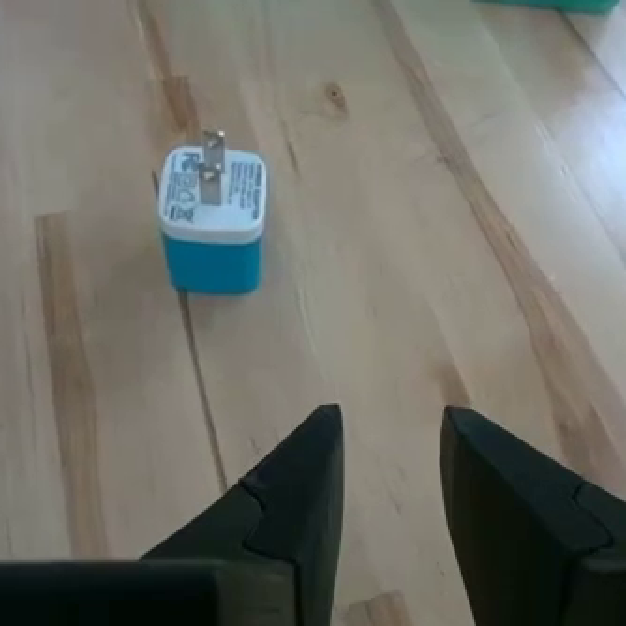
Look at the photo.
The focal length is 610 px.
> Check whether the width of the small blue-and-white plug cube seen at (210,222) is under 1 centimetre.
no
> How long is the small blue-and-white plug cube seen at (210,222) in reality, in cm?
5.4
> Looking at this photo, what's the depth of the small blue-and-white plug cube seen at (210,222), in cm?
18.4
